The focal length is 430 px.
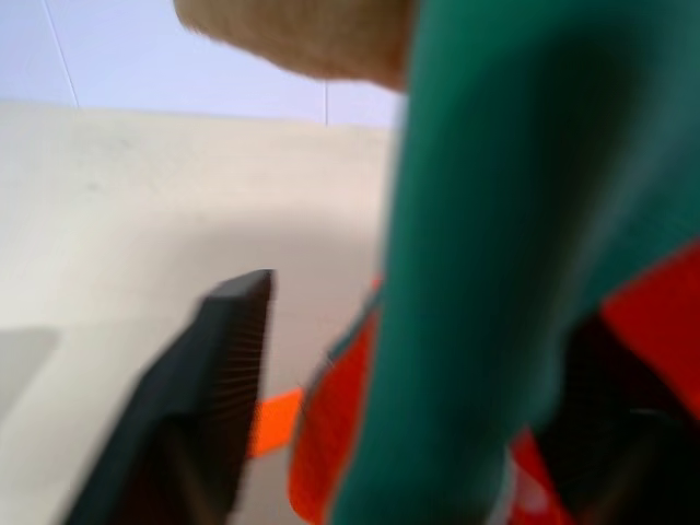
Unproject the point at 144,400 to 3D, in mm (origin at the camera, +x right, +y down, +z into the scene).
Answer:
(-29, 20, 63)

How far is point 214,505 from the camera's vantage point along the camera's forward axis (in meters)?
0.066

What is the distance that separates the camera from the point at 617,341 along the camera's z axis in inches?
2.75

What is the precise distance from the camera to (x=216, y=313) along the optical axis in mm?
75

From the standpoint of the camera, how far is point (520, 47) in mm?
53

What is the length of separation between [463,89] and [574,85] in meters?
0.014

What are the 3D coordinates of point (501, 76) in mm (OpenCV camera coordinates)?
(20, -24, 54)

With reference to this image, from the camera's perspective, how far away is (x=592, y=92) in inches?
2.17

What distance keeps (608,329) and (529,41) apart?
0.157ft

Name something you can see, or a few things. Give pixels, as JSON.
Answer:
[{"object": "teal strap", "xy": [481, 220]}]

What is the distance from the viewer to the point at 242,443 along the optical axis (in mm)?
74

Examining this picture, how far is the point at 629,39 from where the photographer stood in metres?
0.054

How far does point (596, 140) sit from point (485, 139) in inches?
0.61

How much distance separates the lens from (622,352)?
0.069 metres
